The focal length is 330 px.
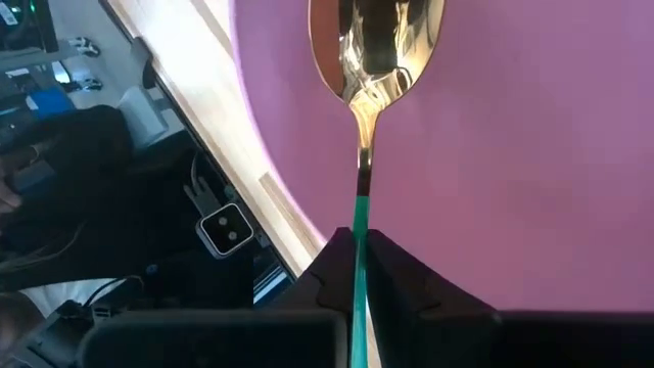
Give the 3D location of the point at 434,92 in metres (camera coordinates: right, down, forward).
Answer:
(0.048, -0.042, 0.148)

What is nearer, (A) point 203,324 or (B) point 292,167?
(A) point 203,324

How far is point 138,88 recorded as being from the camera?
1.350 feet

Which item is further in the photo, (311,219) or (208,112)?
(208,112)

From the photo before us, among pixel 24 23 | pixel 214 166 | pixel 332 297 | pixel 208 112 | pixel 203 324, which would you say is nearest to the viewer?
pixel 203 324

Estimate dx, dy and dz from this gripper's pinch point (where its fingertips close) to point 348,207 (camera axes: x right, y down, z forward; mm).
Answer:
(0, -9, 38)

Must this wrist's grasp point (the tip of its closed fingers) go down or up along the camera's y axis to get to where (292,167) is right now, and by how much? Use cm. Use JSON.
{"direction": "up", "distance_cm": 2.7}

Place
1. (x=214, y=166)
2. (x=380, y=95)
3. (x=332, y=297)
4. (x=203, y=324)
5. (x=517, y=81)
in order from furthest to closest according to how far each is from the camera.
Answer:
(x=214, y=166) > (x=517, y=81) > (x=380, y=95) > (x=332, y=297) > (x=203, y=324)

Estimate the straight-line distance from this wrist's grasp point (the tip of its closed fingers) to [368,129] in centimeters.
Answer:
3.7

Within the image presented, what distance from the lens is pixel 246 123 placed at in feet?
0.93

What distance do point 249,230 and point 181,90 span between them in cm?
16.1

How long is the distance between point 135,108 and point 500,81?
1.512 ft

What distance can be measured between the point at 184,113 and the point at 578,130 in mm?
350

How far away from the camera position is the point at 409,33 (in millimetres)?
92

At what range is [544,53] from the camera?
0.12 meters

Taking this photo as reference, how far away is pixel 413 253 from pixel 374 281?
0.137ft

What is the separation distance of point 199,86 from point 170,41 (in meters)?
0.05

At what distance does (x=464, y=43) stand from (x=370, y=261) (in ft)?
0.32

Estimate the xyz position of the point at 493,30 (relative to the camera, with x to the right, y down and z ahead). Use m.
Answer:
(0.063, -0.059, 0.124)

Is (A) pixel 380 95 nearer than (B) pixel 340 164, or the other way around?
(A) pixel 380 95

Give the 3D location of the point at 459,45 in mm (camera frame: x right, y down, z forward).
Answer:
(54, -57, 135)

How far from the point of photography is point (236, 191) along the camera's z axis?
36.0 centimetres

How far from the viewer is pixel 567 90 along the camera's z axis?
0.12 metres

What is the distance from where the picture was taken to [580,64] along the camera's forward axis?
111 millimetres

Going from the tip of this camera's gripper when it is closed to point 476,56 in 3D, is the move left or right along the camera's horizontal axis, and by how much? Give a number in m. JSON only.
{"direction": "right", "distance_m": 0.050}

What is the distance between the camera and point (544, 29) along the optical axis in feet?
0.37

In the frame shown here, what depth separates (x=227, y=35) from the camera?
0.808ft
